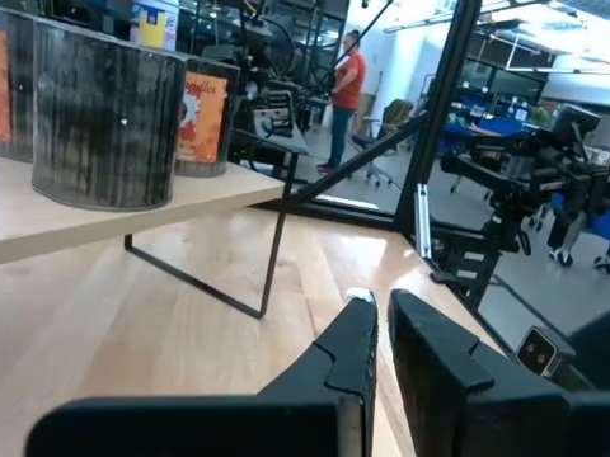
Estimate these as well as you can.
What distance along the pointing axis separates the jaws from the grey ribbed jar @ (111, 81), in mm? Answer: ~118 mm
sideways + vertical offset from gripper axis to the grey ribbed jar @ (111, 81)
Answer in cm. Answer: Left by 12.4 cm; up by 5.7 cm
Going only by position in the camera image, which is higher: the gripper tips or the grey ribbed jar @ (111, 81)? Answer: The grey ribbed jar @ (111, 81)
